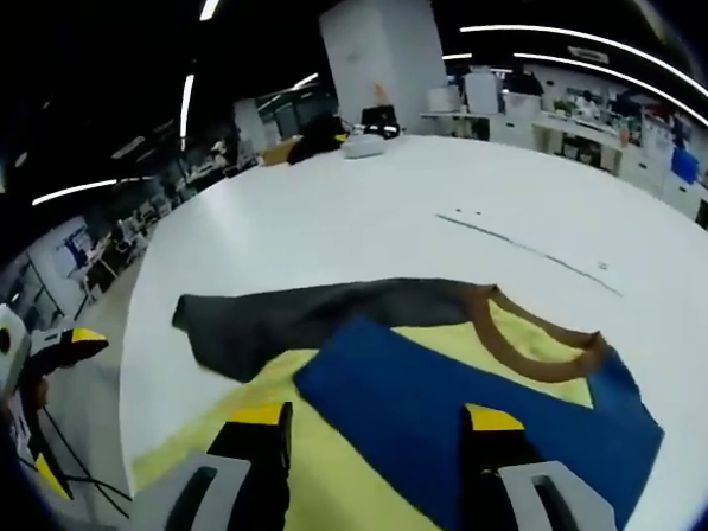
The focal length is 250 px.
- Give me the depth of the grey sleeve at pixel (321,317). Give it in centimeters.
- Roughly 25 cm from the viewpoint.
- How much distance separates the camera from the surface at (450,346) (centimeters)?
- I'd say 19 cm.
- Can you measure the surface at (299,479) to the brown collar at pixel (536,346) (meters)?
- That's roughly 0.21 m.
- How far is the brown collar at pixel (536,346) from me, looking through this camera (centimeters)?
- Maybe 16 cm.
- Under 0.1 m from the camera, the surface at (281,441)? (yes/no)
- yes
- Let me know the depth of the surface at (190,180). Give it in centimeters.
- Approximately 401 cm.
